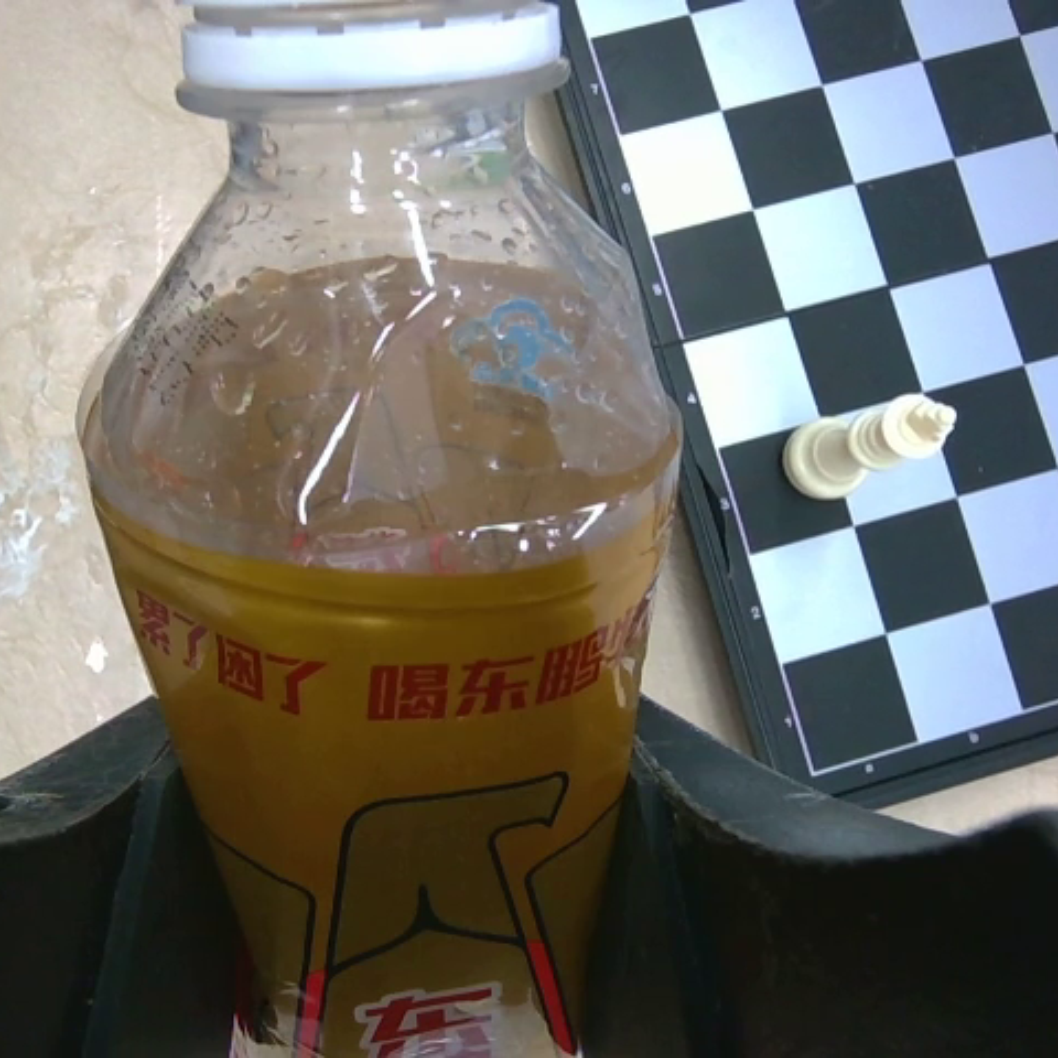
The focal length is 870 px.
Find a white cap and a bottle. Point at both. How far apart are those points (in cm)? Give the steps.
White cap: pixel (245, 45), depth: about 6.0 cm
Bottle: pixel (378, 424), depth: about 6.6 cm
Difference in the image plane: about 2.8 cm
Depth difference = 6.6 - 6.0 = 0.6 cm
Straight-line distance = sqrt(difference in the image plane^2 + depth difference^2) = sqrt(2.8^2 + 0.6^2) = 2.9 cm
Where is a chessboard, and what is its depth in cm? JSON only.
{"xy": [847, 188], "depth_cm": 28.2}
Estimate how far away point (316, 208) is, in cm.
6.8
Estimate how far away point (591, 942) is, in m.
0.100
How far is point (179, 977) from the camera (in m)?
0.089
